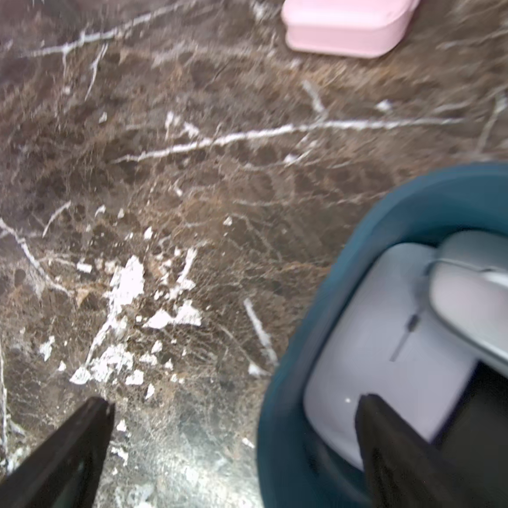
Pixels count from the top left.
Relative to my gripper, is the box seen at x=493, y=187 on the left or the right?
Right.

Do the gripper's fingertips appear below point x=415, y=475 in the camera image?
No.

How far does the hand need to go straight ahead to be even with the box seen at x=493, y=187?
55 millimetres.

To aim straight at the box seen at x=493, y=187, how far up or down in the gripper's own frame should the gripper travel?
55 millimetres up.

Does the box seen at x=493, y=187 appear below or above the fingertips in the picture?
Above.

